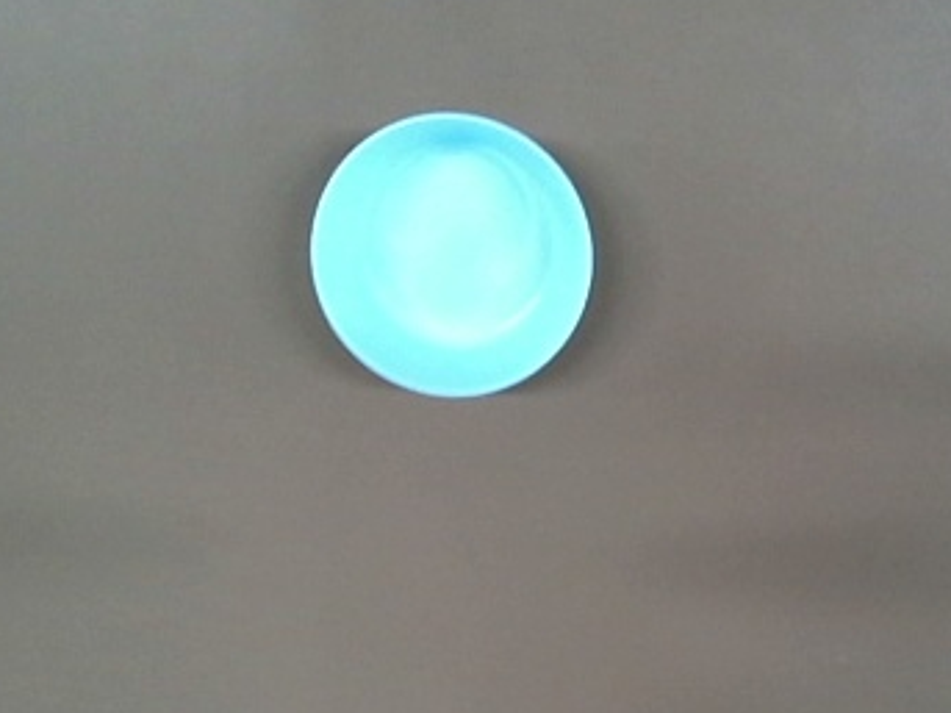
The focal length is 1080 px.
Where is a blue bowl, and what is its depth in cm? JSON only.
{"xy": [453, 234], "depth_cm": 49.5}
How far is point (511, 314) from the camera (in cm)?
50.7
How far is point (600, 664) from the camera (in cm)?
57.9
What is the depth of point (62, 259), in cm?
49.2
